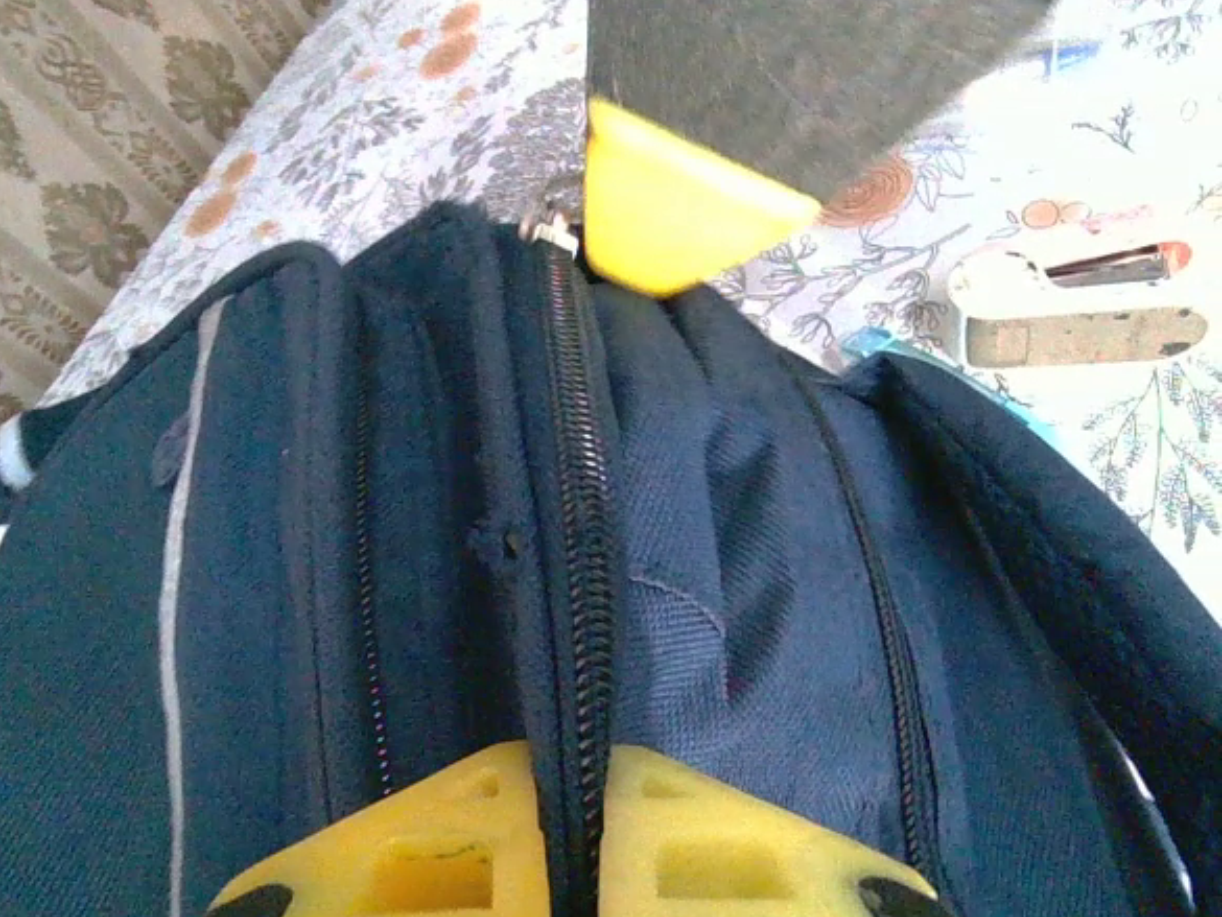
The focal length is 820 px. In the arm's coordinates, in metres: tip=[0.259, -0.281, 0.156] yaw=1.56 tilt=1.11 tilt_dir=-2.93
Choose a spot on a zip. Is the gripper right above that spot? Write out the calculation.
Zip: pixel (909, 713)
Spot straight below the gripper: (576, 791)
Error right in the picture ≈ 0.037 m
Error up in the picture ≈ 0.017 m
Picture right, in the arm's axes = (cos(yaw), sin(yaw)) = (cos(1.56), sin(1.56)) = (0.011, 1.000)
Picture up, in the arm's axes = (-sin(yaw), cos(yaw)) = (-1.000, 0.011)
Move = error right * picture right + error up * picture up = 0.037 * (0.011, 1.000) + 0.017 * (-1.000, 0.011) = (-0.017, 0.037) m
Goal = tip + move = (0.259, -0.281) + (-0.017, 0.037) = (0.242, -0.244) m
Distance to move = sqrt((-0.017)^2 + 0.037^2) = 0.041 m
Lined up (within 0.02 m)? 0.041 >= 0.02, so no
